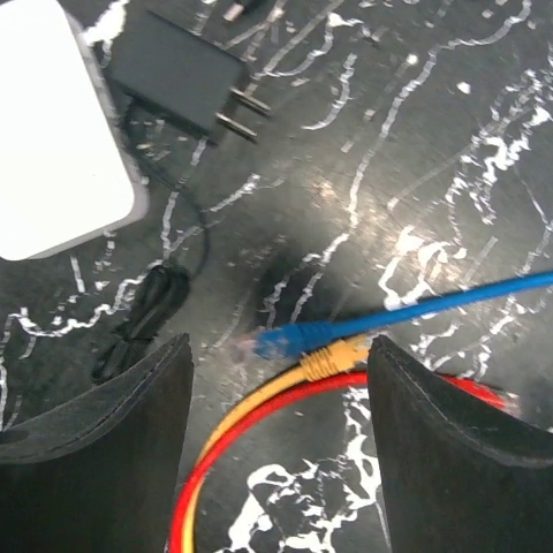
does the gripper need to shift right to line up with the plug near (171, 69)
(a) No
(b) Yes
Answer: a
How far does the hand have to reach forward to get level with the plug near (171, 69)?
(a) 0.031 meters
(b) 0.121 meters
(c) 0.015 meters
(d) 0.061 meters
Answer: b
